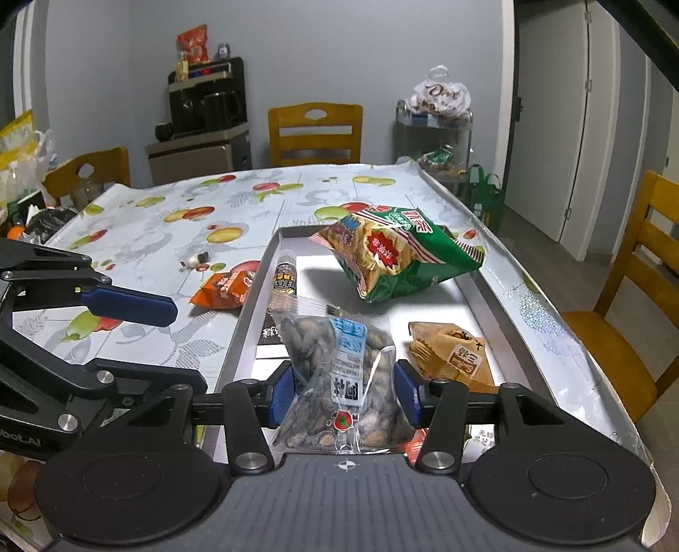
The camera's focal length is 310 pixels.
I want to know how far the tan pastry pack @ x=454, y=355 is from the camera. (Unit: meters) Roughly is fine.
I'd estimate 0.17 meters.
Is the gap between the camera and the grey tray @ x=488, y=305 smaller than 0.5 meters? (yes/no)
Yes
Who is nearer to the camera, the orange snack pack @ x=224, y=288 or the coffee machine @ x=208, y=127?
It's the orange snack pack.
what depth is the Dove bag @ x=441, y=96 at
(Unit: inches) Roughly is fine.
The camera is 44 inches from the Dove bag @ x=441, y=96.
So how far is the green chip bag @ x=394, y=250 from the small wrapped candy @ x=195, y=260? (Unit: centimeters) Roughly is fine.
About 25 centimeters apart.
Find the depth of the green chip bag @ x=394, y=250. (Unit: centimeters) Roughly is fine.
About 25 centimeters.
